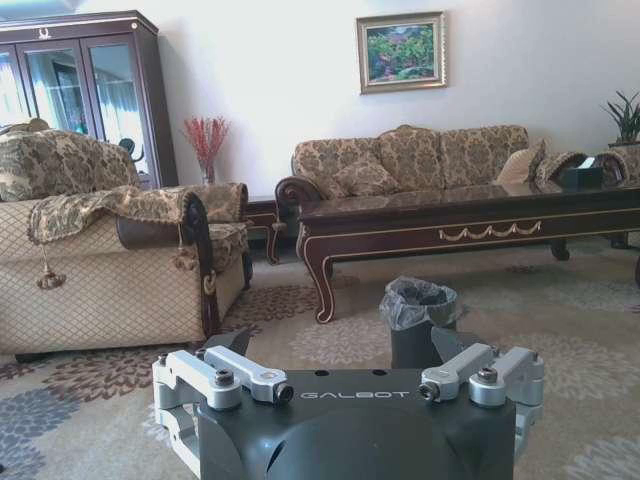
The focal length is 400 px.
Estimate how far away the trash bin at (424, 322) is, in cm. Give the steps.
True span ≈ 20.7 cm
Edges: (387, 322), (455, 322)
Span in pixels = 455 - 387 = 68 px
Depth = focal length · true span / span in pixels = 400 · 20.7 / 68 = 121.8 cm
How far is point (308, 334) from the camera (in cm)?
173.7
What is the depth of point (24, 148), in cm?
152.7
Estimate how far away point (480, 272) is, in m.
2.42
